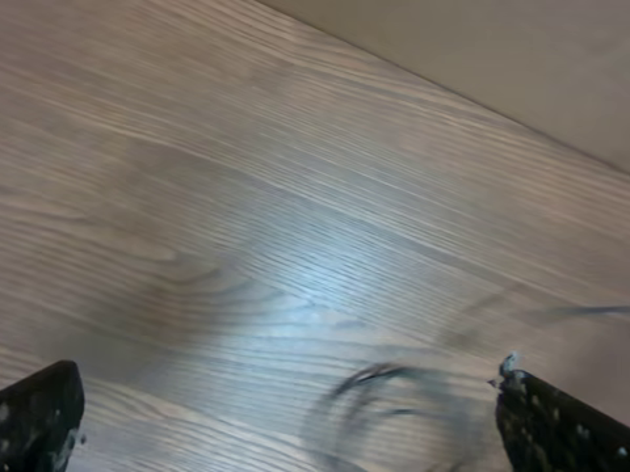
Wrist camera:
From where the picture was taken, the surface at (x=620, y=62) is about 0.345 m away.
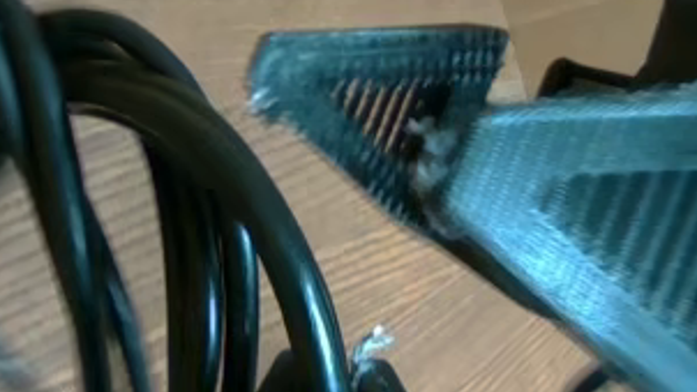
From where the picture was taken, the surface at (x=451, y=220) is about 0.115 m away.
